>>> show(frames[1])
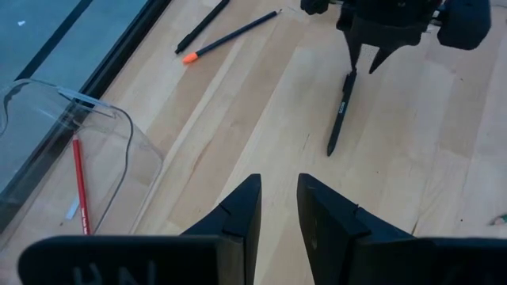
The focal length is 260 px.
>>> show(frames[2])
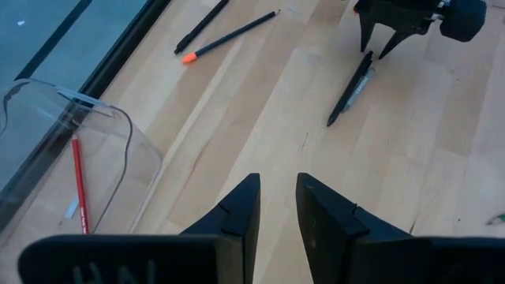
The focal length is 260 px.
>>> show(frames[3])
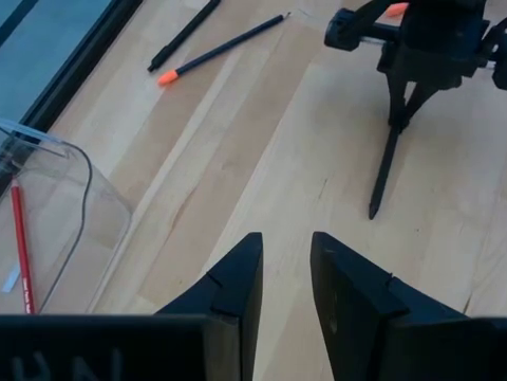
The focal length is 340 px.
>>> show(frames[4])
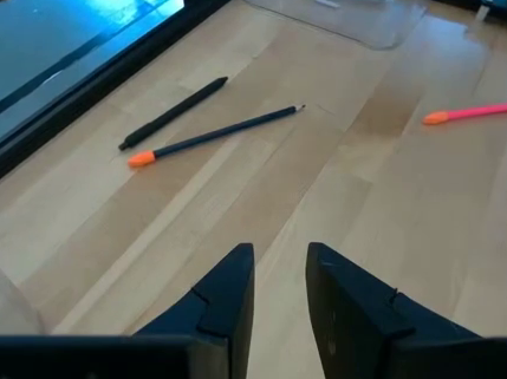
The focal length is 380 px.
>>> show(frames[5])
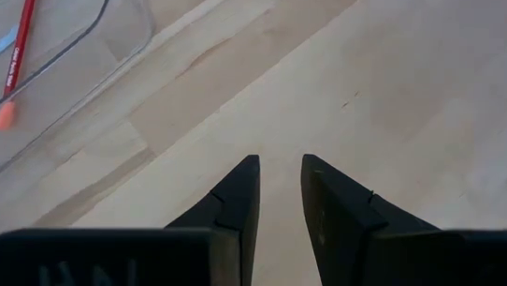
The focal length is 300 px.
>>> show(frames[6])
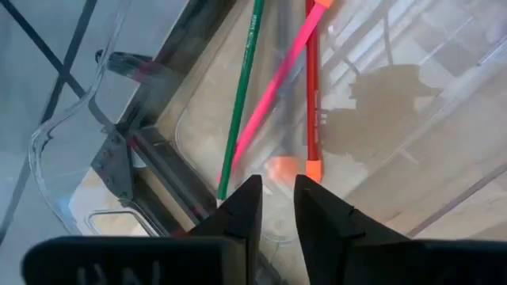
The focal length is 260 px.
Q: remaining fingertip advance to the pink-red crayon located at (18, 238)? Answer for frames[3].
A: 217 millimetres
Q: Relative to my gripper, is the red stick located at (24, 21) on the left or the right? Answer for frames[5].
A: Left
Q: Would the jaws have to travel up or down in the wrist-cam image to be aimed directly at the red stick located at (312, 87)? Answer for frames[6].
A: Up
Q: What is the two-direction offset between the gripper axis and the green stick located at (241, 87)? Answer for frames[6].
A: Left 21 millimetres / up 30 millimetres
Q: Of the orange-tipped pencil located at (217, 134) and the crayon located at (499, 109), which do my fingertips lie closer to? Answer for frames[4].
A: The orange-tipped pencil
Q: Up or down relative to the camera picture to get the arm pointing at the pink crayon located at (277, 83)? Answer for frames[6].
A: Up
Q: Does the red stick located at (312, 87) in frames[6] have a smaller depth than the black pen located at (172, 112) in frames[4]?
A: Yes
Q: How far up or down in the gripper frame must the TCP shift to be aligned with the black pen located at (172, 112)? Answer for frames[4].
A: Up 7 millimetres
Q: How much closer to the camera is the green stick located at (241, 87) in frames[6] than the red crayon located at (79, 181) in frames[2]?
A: 156 millimetres
